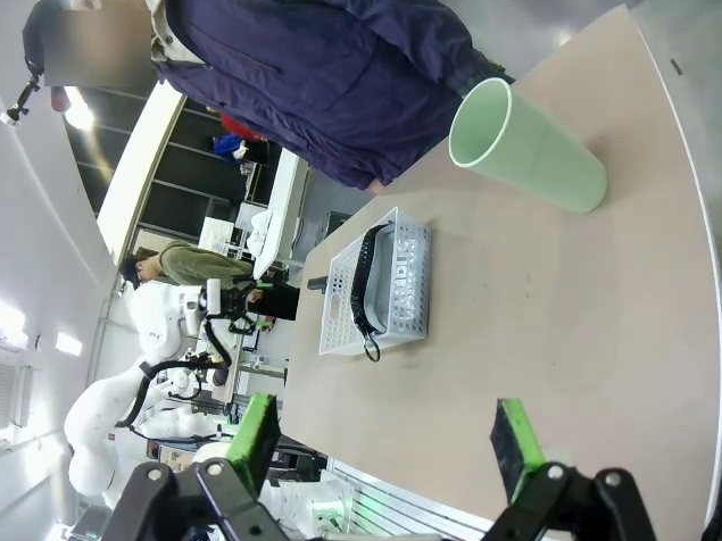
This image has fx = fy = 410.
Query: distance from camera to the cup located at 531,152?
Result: Depth: 0.31 metres.
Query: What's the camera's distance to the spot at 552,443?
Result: The spot at 552,443 sits about 0.35 metres away.
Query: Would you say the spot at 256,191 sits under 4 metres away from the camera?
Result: No.
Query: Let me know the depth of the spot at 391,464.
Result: Maybe 0.59 metres.
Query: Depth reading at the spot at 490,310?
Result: 0.49 metres, roughly.
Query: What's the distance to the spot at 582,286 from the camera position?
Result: It's 0.37 metres away.
